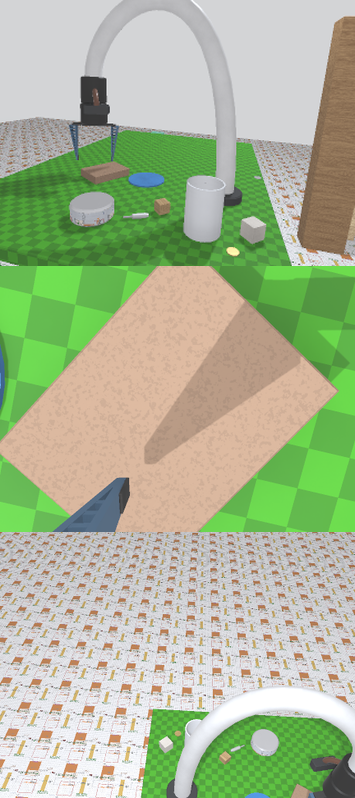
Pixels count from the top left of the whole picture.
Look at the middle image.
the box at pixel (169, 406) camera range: 162 mm
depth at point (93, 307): 181 mm
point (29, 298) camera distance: 182 mm
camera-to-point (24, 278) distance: 181 mm
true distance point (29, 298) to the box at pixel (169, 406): 78 mm
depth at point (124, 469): 166 mm
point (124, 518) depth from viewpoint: 169 mm
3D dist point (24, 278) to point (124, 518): 109 mm
